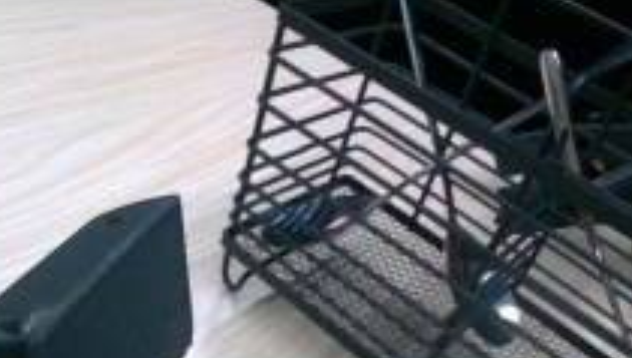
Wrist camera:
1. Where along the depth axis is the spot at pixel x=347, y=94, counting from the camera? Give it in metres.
0.460 metres
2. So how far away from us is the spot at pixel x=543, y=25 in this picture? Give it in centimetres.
115.5 centimetres
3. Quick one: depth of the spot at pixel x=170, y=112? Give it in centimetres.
39.1 centimetres
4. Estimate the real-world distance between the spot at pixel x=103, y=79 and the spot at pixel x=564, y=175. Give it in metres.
0.312 metres
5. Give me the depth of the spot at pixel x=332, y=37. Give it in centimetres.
19.8 centimetres
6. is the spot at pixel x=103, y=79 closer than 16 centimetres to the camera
No
